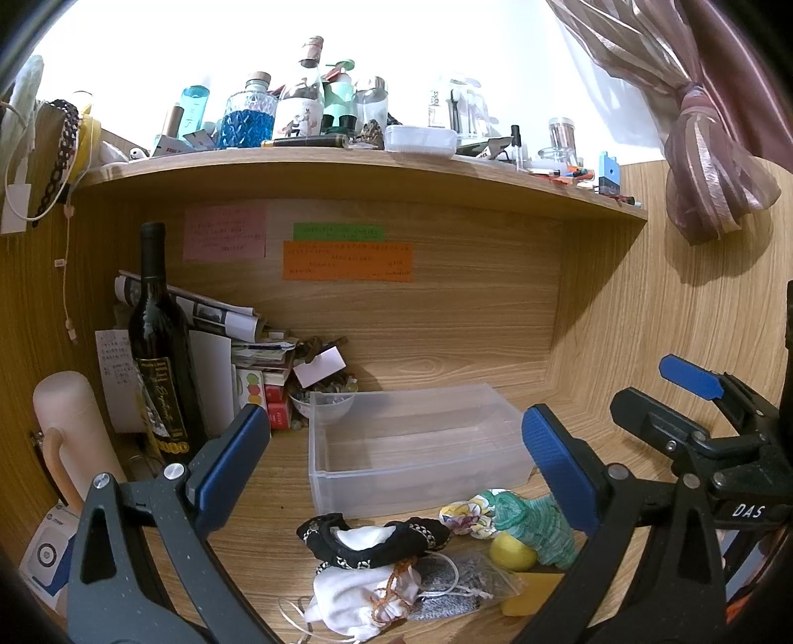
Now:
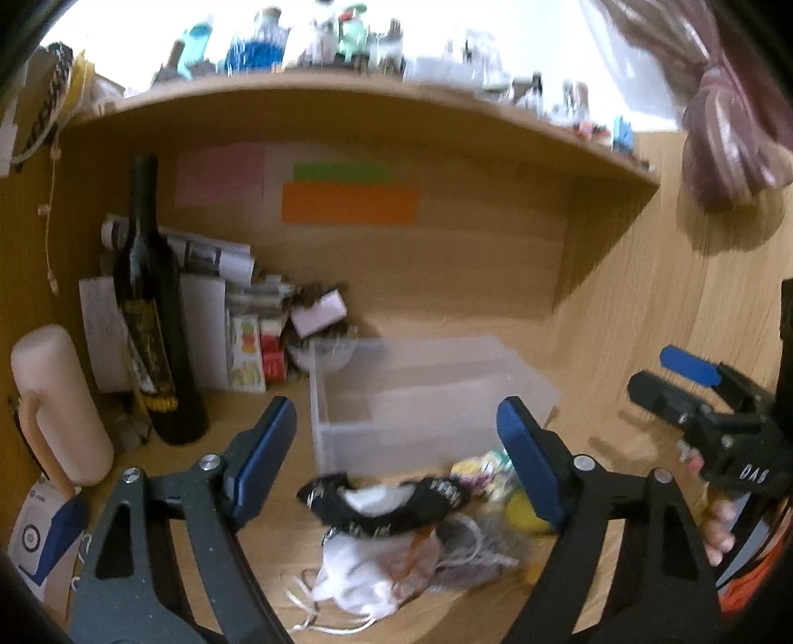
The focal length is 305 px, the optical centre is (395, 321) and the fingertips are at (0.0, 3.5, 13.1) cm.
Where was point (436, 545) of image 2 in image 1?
[415, 578]
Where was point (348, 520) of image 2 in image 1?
[335, 554]
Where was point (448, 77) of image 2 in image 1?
[425, 143]
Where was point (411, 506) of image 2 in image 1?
[390, 542]
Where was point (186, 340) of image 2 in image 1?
[196, 390]
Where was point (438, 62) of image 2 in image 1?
[416, 131]
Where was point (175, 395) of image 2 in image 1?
[187, 440]
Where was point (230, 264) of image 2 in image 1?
[235, 323]
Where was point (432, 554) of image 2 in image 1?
[411, 585]
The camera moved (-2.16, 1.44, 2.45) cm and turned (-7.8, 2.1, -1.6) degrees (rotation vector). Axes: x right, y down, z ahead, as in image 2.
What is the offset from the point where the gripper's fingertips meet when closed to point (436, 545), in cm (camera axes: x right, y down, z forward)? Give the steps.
In image 1: (415, 578)
Lens distortion: too large to triangulate
Depth ≈ 14.7 cm
Right of the camera ≈ 2.5 cm
Down from the camera ≈ 13.6 cm
From the fingertips = (right, down, depth) − fingertips = (2.5, 13.6, 14.7) − (0.0, 3.5, 13.1) = (2.5, 10.1, 1.6) cm
Would the fingertips close on that exact spot? no
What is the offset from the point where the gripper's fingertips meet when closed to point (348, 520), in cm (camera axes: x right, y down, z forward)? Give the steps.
In image 1: (335, 554)
Lens distortion: too large to triangulate
Depth ≈ 14.9 cm
Right of the camera ≈ -2.7 cm
Down from the camera ≈ 11.7 cm
From the fingertips = (right, down, depth) − fingertips = (-2.7, 11.7, 14.9) − (0.0, 3.5, 13.1) = (-2.7, 8.2, 1.8) cm
Would the fingertips close on that exact spot? no
